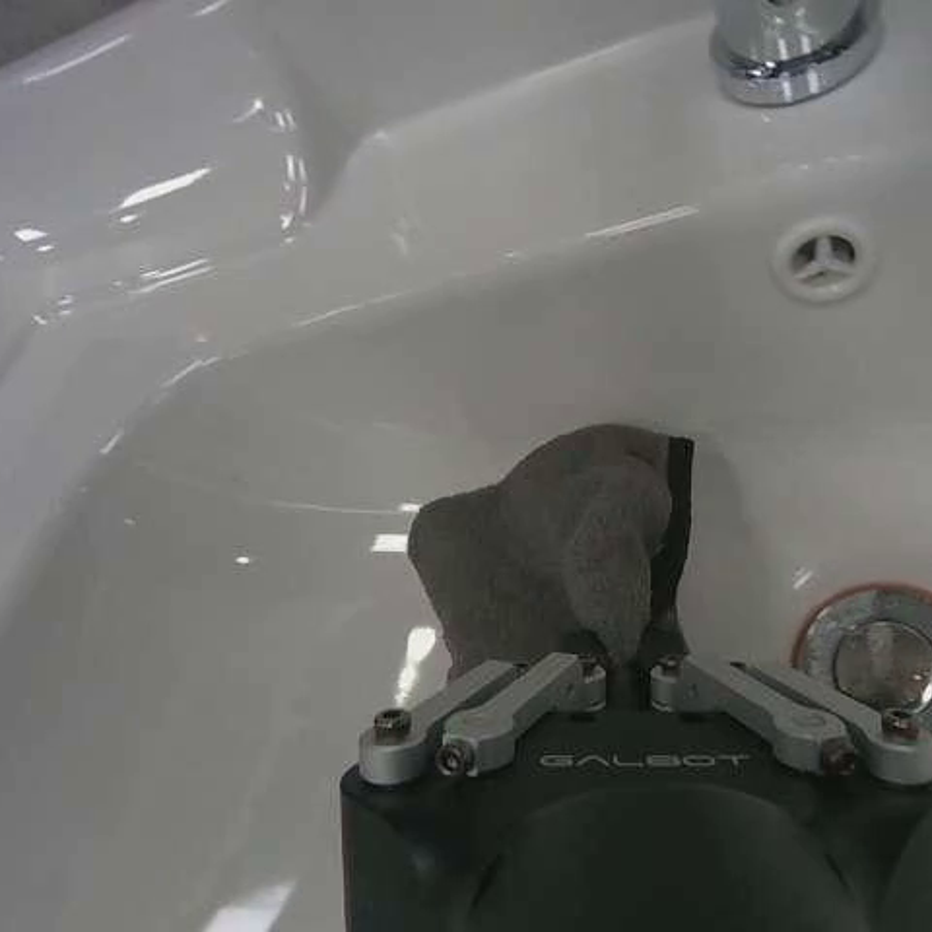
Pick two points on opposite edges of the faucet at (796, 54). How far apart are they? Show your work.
Actual span ≈ 5.0 cm
Edge pixels: (711, 54), (872, 54)
Span in pixels = 872 − 711 = 161 px
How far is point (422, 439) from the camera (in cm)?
29.8
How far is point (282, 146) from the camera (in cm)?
29.2
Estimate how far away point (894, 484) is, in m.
0.26
